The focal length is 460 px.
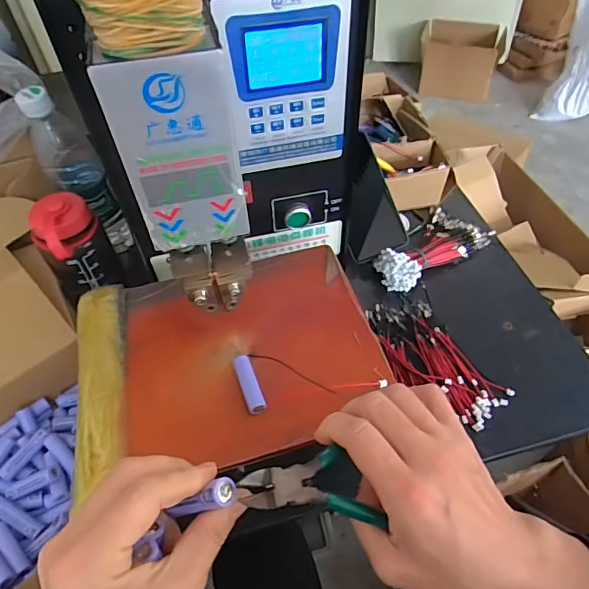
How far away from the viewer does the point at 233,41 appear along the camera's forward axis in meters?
0.35

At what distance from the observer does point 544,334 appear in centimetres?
55.3

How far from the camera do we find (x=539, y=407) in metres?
0.50

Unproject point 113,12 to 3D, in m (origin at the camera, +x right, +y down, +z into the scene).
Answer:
(-0.085, -0.132, 0.217)

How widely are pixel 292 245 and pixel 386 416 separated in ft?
1.05

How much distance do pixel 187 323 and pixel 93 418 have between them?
0.11m

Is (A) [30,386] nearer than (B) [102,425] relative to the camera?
No

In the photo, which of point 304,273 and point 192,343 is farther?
point 304,273

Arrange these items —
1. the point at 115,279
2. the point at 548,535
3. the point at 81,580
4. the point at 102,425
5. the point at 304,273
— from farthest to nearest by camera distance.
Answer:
the point at 115,279 → the point at 304,273 → the point at 102,425 → the point at 548,535 → the point at 81,580

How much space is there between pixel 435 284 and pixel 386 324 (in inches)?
4.26

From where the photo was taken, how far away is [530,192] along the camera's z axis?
125.1 centimetres

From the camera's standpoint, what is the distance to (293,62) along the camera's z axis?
376mm

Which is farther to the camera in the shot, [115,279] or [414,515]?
[115,279]

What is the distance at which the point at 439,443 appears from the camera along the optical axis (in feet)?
0.81

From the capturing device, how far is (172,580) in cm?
21.8

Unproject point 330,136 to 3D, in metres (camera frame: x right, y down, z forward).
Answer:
(0.034, -0.152, 0.438)

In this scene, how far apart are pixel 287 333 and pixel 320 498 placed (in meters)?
0.20

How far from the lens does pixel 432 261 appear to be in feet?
2.03

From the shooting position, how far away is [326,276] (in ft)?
1.52

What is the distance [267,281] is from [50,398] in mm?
261

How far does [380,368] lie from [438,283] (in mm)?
275

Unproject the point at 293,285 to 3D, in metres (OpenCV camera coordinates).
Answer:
(0.000, -0.009, 0.462)

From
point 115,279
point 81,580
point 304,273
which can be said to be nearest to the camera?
point 81,580
